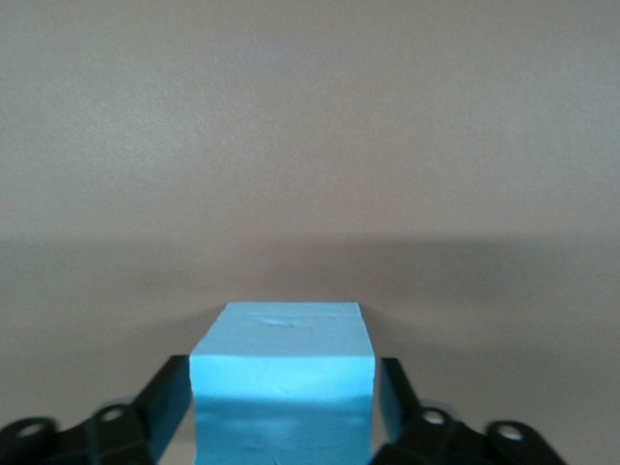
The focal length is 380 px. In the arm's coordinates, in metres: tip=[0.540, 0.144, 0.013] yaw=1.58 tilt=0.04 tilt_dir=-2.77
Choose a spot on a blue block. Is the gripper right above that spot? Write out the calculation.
Blue block: at (283, 383)
Going straight down, the gripper lands at: (287, 370)
Error right in the picture ≈ 0.002 m
Error up in the picture ≈ 0.018 m (measured parallel to the ground, though from here the point appears below the landing spot)
Picture right, in the arm's axes = (cos(yaw), sin(yaw)) = (cos(1.58), sin(1.58)) = (-0.009, 1.000)
Picture up, in the arm's axes = (-sin(yaw), cos(yaw)) = (-1.000, -0.009)
Move = error right × picture right + error up × picture up = 0.002 × (-0.009, 1.000) + 0.018 × (-1.000, -0.009) = (-0.018, 0.002) m
New position = tip + move = (0.540, 0.144) + (-0.018, 0.002) = (0.522, 0.146) m
Distance to move = √((-0.018)² + 0.002²) = 0.018 m
Lined up (within 0.02 m)? 0.018 < 0.02, so yes
